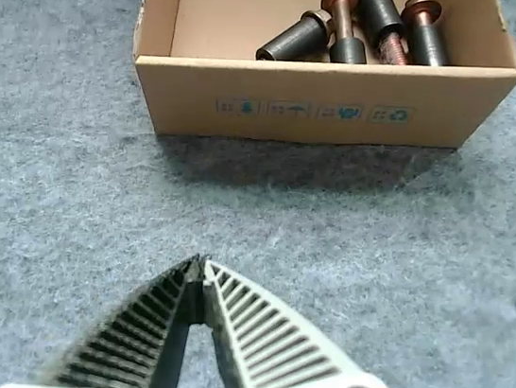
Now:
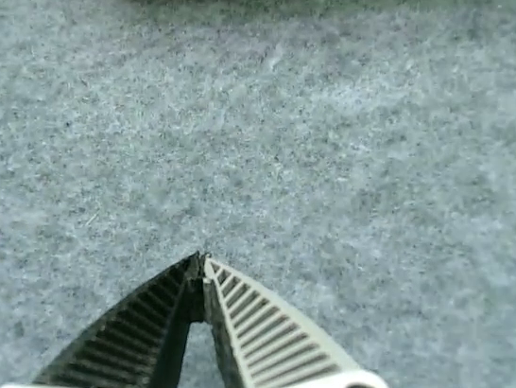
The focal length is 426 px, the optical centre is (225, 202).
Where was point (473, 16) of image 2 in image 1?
[424, 223]
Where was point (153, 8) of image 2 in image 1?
[188, 189]
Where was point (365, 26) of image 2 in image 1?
[345, 221]
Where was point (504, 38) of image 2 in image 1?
[448, 241]
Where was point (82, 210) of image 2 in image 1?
hidden
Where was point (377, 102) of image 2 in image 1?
[353, 280]
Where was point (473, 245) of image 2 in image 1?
out of view
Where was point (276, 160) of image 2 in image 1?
hidden
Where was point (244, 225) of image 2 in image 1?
hidden
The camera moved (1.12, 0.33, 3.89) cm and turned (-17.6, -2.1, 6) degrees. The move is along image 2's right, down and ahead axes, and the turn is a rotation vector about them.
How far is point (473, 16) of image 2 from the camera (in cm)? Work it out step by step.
Match in image 1: (424, 223)
Lens distortion: small
Corrected for the turn = (424, 223) rotated by (17.6, 2.1, -6) degrees = (446, 65)
Parallax in y = 65 − 16 = 49 px
Pixels from centre = 65 − 202 = -137 px
Depth = (focal length × move down − pixels from centre × move ahead) / parallax = (426 × 0.33 − (-137) × 3.89) / 49 = (140.58 − (-532.93)) / 49 = 673.51 / 49 = 13.7 cm
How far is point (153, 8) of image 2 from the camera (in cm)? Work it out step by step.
Match in image 1: (188, 189)
Lens distortion: small
Corrected for the turn = (188, 189) rotated by (17.6, 2.1, -6) degrees = (194, 56)
Parallax in y = 56 − 8 = 48 px
Pixels from centre = 56 − 202 = -146 px
Depth = (focal length × move down − pixels from centre × move ahead) / parallax = (426 × 0.33 − (-146) × 3.89) / 48 = (140.58 − (-567.94)) / 48 = 708.52 / 48 = 14.8 cm
